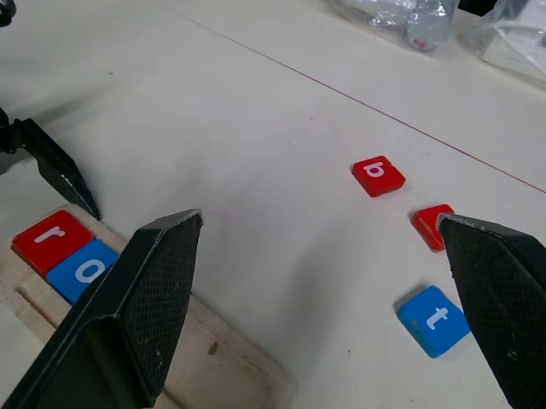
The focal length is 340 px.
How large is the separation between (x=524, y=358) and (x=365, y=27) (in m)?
0.503

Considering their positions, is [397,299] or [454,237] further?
[397,299]

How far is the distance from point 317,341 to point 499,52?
1.459 ft

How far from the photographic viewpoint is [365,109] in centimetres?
34.1

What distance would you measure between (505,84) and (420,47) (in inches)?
4.70

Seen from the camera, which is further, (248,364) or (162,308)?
(248,364)

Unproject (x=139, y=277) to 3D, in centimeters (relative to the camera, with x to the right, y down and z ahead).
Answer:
(-2.4, 1.4, 6.3)

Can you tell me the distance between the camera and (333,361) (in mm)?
184

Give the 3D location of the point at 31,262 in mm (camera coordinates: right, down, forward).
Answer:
(-135, 33, 188)

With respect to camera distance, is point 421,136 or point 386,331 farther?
point 421,136

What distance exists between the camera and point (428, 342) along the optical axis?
18.8 cm

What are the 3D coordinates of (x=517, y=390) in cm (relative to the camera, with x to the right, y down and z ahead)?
(5.1, 3.8, 6.8)

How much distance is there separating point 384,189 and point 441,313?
0.103 meters

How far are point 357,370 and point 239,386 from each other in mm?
66

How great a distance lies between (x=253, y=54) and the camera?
38.2cm

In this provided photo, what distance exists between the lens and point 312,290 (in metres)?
0.210

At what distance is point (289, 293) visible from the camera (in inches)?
8.14

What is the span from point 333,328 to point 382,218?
9.8 cm

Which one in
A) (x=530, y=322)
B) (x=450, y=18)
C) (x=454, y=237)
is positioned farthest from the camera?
(x=450, y=18)

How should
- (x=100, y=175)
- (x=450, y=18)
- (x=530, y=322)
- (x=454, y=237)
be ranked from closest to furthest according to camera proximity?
(x=530, y=322) → (x=454, y=237) → (x=100, y=175) → (x=450, y=18)

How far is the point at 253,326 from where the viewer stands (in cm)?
19.1

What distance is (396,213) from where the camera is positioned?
26.0cm

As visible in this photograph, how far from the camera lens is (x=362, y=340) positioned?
19.4cm
